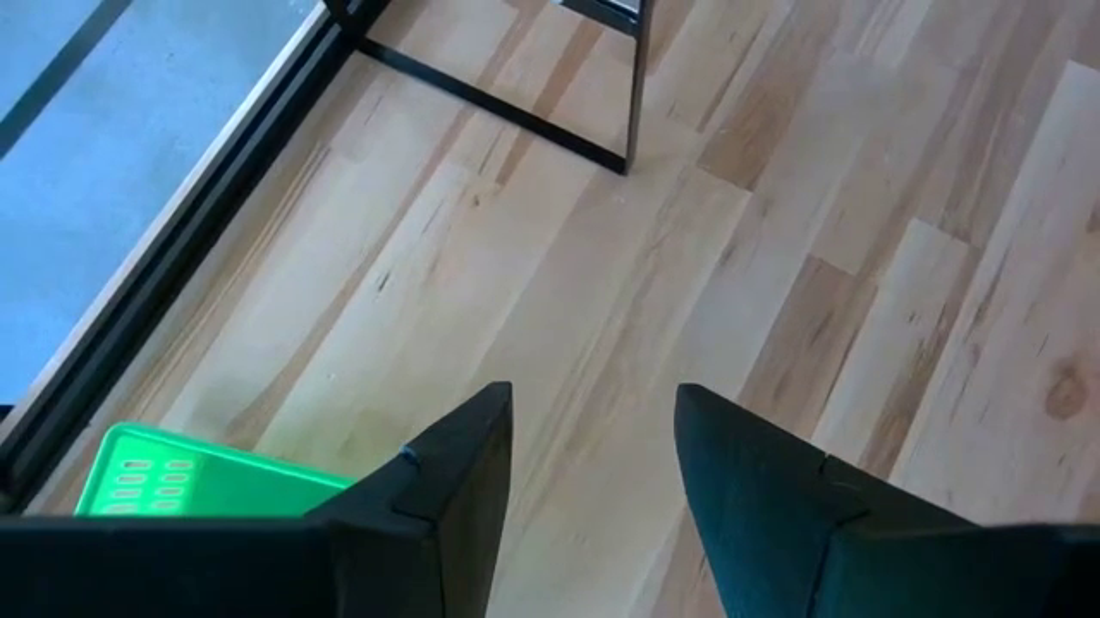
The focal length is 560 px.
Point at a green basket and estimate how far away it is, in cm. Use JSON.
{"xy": [165, 474], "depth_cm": 29.2}
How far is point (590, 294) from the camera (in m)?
0.325
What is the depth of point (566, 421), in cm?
30.9
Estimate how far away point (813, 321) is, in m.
0.314
